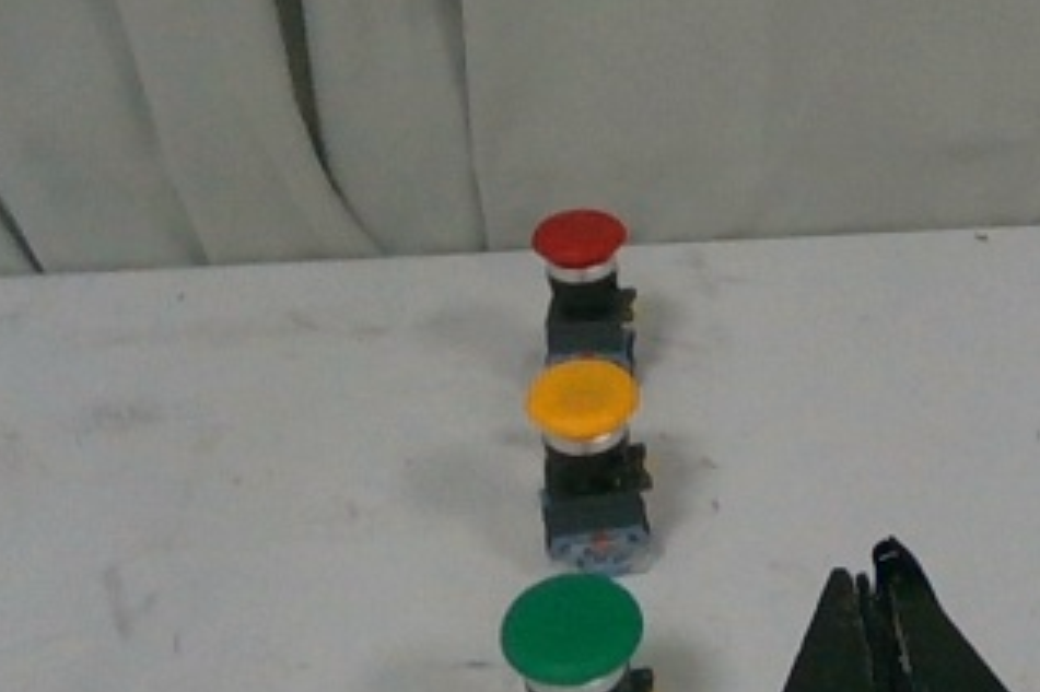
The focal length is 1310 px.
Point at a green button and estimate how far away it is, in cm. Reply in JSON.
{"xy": [569, 631], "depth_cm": 34.3}
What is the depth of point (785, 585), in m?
0.465
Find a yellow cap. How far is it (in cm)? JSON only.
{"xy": [585, 398], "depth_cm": 43.5}
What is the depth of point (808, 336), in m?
0.594
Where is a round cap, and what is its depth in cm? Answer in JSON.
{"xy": [575, 237], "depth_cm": 52.5}
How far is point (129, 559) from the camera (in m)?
0.486
